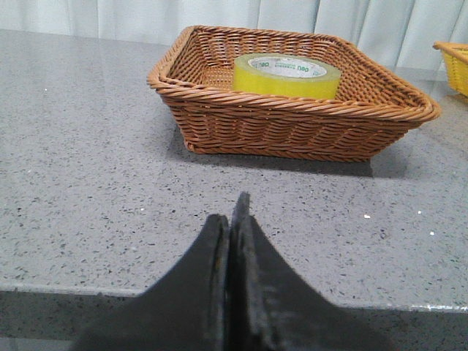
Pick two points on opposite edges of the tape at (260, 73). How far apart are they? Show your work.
True size ≈ 10.5 cm
Edge pixels: (234, 70), (339, 79)
Apparent size = √((339 - 234)² + (79 - 70)²) = 105 px
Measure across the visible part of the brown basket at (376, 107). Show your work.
True size ≈ 23.5 cm
Edge pixels: (151, 86), (435, 102)
Apparent size = √((435 - 151)² + (102 - 86)²) = 284 px
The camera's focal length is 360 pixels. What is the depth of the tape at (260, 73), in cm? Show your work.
Depth = focal length × true size / apparent size = 360 × 10.5 / 105 = 36.0 cm
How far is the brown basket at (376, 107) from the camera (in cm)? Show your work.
Depth = focal length × true size / apparent size = 360 × 23.5 / 284 = 29.8 cm
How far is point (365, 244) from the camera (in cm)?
23.5
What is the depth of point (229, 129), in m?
0.298
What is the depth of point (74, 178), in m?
0.271
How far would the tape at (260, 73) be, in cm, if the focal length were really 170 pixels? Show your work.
Depth = focal length × true size / apparent size = 170 × 10.5 / 105 = 17.0 cm
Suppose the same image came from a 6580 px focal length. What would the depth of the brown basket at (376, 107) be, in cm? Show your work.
Depth = focal length × true size / apparent size = 6580 × 23.5 / 284 = 544.5 cm
